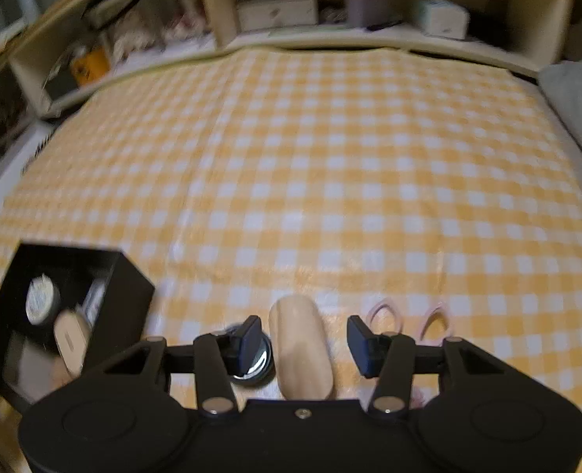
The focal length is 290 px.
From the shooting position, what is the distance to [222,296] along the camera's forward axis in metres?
0.26

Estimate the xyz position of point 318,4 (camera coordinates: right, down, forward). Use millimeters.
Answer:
(54, -527, 506)

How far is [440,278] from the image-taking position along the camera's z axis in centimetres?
23.0

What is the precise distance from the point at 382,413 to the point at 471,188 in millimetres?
298

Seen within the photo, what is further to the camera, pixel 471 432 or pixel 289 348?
pixel 289 348

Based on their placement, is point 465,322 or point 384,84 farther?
point 384,84

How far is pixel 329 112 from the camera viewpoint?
0.37 meters

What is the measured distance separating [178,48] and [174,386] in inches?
26.86

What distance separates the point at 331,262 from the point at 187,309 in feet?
0.46

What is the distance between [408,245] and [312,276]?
0.304ft

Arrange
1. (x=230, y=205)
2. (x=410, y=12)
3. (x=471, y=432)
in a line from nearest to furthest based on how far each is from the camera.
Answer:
(x=471, y=432), (x=230, y=205), (x=410, y=12)

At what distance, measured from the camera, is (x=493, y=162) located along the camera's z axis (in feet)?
0.94

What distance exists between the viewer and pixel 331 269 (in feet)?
0.83

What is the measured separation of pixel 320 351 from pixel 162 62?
0.66m

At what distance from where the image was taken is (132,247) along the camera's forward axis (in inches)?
11.83

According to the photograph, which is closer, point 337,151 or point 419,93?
point 337,151

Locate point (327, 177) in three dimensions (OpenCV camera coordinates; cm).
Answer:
(3.9, -6.4, 30.9)

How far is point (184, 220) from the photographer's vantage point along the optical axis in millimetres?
307

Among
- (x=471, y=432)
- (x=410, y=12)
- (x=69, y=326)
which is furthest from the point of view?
(x=410, y=12)

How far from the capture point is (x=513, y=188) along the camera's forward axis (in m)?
0.27

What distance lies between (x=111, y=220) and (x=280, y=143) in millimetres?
237

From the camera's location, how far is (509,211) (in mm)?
250

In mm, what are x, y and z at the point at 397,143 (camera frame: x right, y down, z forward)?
(125, -112, 319)
